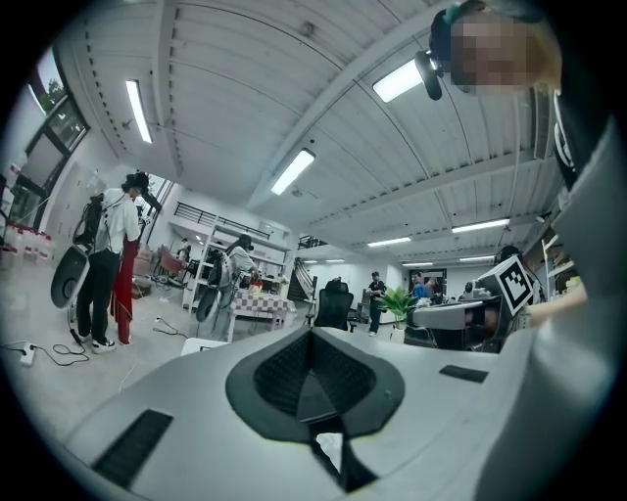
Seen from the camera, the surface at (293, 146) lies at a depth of 1.9 metres.
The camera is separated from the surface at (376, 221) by 3.7 metres.
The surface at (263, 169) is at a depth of 2.5 metres.
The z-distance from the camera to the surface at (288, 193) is 3.2 metres.
